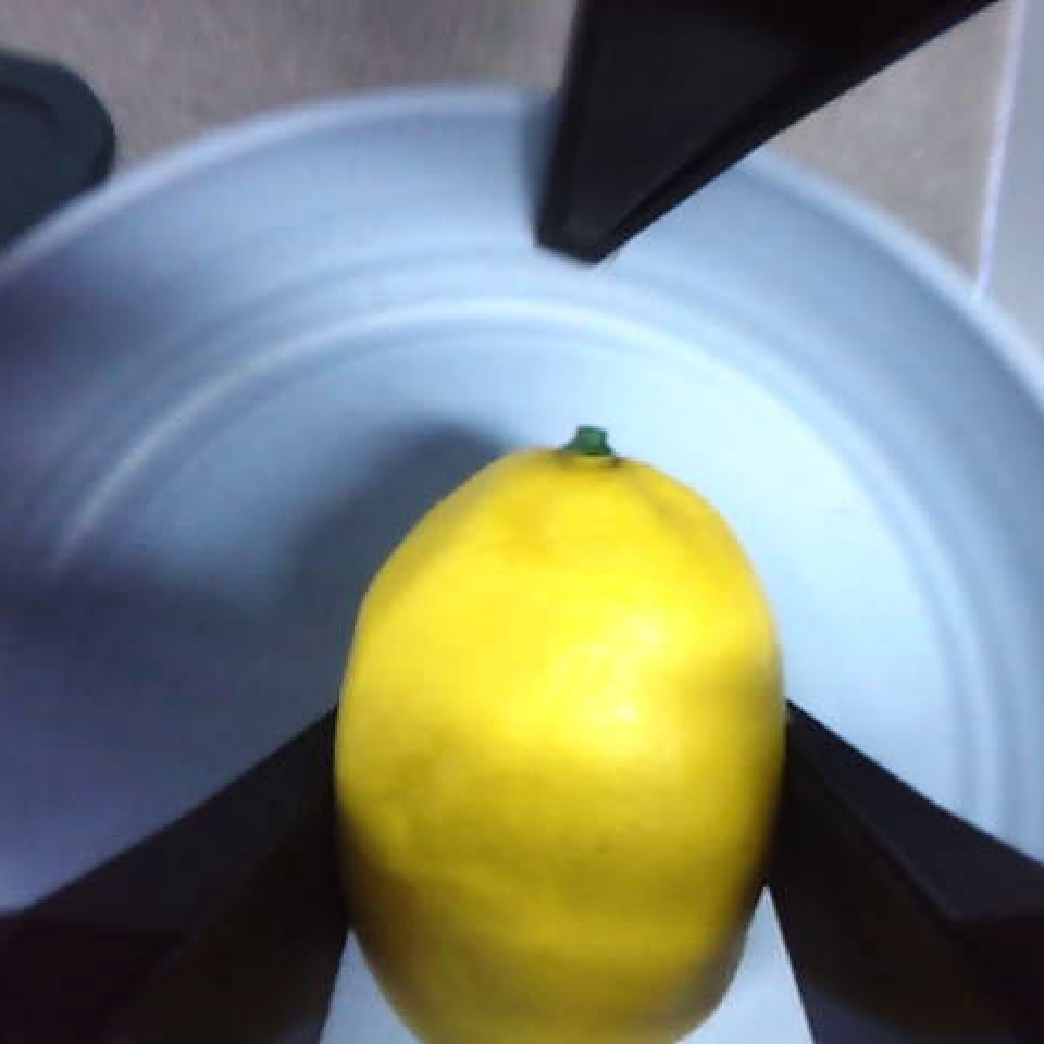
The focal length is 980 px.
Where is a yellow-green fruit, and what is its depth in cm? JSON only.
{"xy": [557, 766], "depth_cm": 8.9}
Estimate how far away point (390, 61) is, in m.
0.296
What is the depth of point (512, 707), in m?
0.091
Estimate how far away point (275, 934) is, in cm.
9.4
